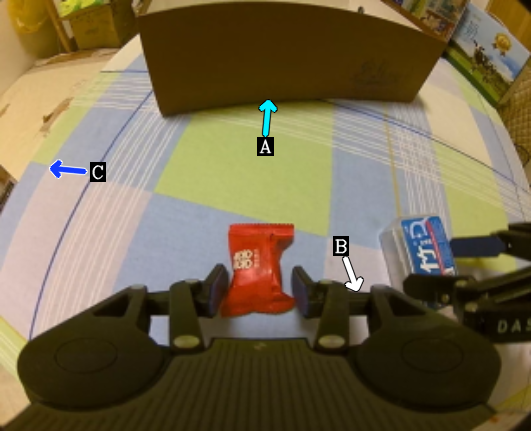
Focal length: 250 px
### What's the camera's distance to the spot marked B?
approx. 17.4 cm

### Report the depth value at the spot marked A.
approx. 26.1 cm

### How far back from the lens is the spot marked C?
approx. 20.0 cm

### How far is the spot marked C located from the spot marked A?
approx. 25.7 cm

